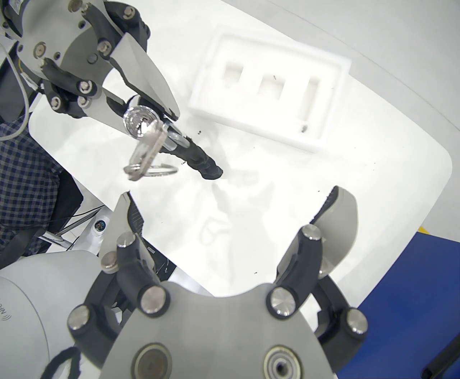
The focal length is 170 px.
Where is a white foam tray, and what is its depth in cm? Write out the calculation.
Pixel: (275, 88)
Opposite edges: (201, 64), (336, 107)
Span in pixels = √((336 − 201)² + (107 − 64)²) = 142 px
Physical span ≈ 30.7 cm
Distance from the camera = focal length × physical span / span in pixels = 170 × 30.7 / 142 = 36.8 cm
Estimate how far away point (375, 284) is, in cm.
35.7
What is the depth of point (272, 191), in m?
0.392
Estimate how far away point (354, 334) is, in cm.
5.9
